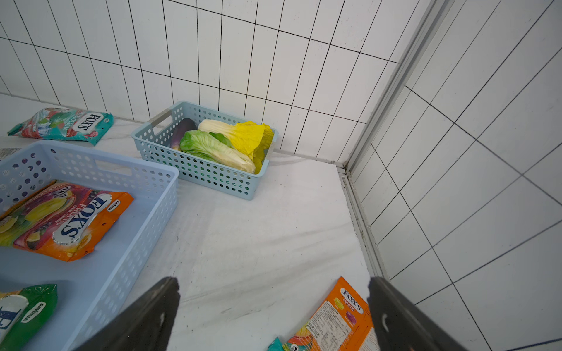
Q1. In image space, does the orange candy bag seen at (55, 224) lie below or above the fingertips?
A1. Above.

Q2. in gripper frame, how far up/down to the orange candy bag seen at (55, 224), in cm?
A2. 10.8 cm down.

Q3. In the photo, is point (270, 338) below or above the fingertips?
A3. Below.

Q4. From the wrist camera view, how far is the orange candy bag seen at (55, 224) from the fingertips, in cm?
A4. 39.1 cm.

